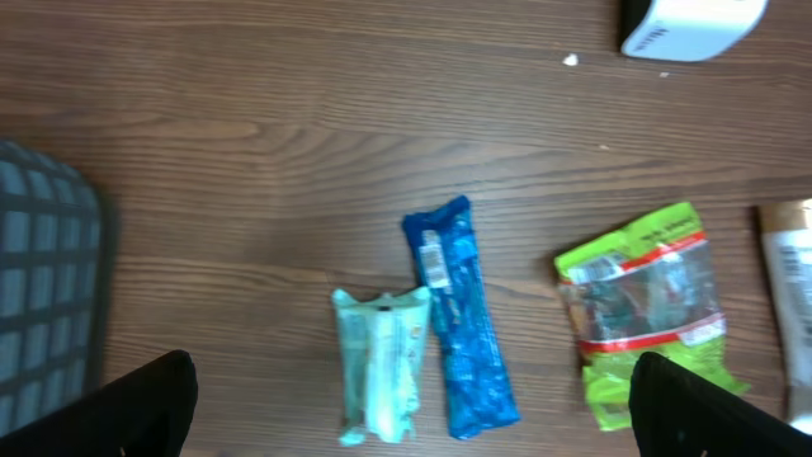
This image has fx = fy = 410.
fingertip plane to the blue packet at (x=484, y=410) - 7 inches.
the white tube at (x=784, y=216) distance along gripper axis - 10 inches.
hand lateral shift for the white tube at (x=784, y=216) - 13 inches right.
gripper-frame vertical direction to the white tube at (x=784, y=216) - Down.
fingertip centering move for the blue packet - 2 inches right; 8 inches down.
